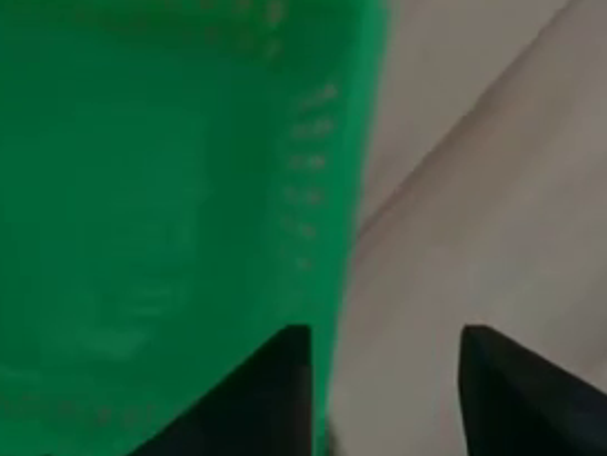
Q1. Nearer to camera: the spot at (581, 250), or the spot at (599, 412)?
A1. the spot at (599, 412)

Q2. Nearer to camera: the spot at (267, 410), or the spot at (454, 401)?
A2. the spot at (267, 410)

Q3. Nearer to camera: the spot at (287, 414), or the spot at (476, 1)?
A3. the spot at (287, 414)

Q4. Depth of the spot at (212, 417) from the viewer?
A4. about 7.4 cm

